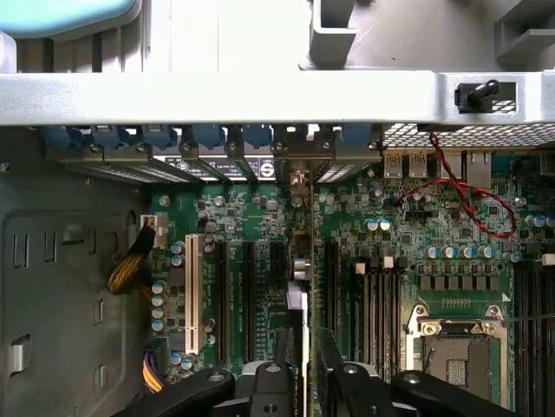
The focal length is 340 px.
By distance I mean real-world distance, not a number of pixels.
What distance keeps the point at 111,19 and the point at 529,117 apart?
28.0cm

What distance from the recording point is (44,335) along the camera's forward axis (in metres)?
0.15

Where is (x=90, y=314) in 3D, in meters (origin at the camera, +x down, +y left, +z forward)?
(0.058, 0.105, 0.191)

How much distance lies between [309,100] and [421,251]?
19.2 centimetres

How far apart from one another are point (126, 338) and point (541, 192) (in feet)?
1.06

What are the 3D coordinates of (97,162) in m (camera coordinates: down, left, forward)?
(-0.023, 0.082, 0.156)

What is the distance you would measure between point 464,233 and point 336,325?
11.9 cm

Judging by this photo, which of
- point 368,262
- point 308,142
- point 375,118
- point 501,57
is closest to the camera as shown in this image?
point 375,118

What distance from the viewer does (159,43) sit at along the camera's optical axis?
0.28 meters

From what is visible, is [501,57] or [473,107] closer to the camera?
[473,107]

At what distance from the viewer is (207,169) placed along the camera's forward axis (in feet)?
0.64

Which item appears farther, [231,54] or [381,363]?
[231,54]

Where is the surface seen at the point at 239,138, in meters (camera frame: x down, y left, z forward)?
(-0.032, 0.016, 0.150)

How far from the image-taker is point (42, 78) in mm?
108

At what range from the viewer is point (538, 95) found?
0.11 m

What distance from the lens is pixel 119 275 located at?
0.19 meters

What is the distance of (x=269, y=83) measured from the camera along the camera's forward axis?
10.8 centimetres

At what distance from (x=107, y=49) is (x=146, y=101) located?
0.722 ft

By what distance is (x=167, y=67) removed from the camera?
0.28 meters

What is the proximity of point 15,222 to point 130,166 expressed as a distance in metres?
0.05

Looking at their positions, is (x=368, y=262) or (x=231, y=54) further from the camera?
(x=231, y=54)

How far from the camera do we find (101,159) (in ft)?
0.50

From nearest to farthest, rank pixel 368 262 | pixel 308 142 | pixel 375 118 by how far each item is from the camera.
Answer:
pixel 375 118
pixel 308 142
pixel 368 262
